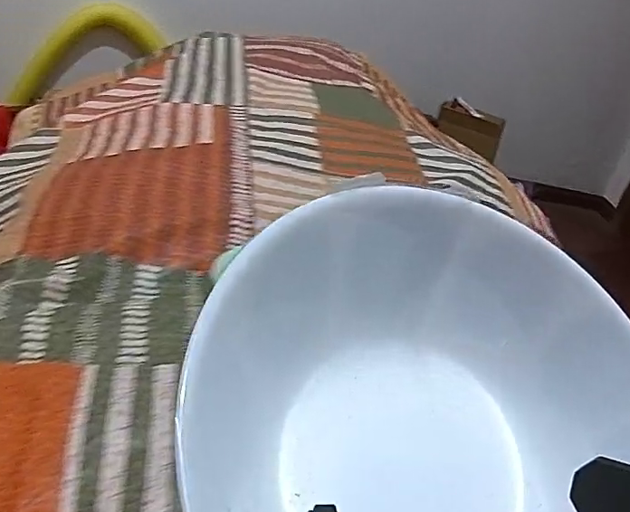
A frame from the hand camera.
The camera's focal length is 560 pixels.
Query: From the viewpoint of this shot, is the spot at (198, 190) under 95 cm away?
Result: yes
Query: depth from camera for the spot at (447, 357)
(Unit: centimeters) No need to be exact. Just the number.
Result: 17
Query: Is the spot at (626, 336) more remote from the camera than the spot at (142, 209)?
Result: no
Query: Depth reading at the spot at (459, 449) (centimeters)? No need to be exact. Just the number.
Result: 16
Query: What is the Euclidean distance between the spot at (374, 386) and the spot at (142, 209) (centimeters)? No need to be exact. Just the number.
Result: 34
Query: Give an estimate of the distance between the spot at (402, 317) and the spot at (459, 449). (Unit: centimeters) No need to be exact. Just the number.
Result: 4
